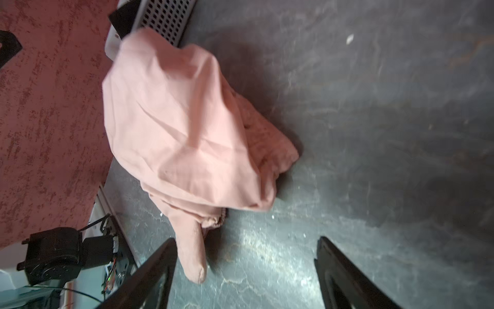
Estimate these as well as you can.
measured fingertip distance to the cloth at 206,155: 10 centimeters
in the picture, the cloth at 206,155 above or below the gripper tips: above
